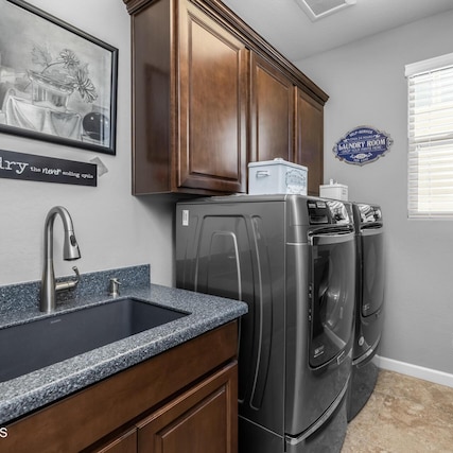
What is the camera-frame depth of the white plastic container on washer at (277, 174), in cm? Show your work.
Edges: (248, 176), (307, 176)
Actual size across the line of sight ≈ 33.9 cm
Apparent size = 307 − 248 = 59 px
Focal length ≈ 300 px
Distance from the camera = focal length × actual size / apparent size = 300 × 33.9 / 59 = 172.4 cm
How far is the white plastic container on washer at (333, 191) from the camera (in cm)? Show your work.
Edges: (319, 187), (348, 191)
Actual size across the line of sight ≈ 22.8 cm
Apparent size = √((348 − 319)² + (191 − 187)²) = 29 px
Distance from the camera = focal length × actual size / apparent size = 300 × 22.8 / 29 = 235.9 cm
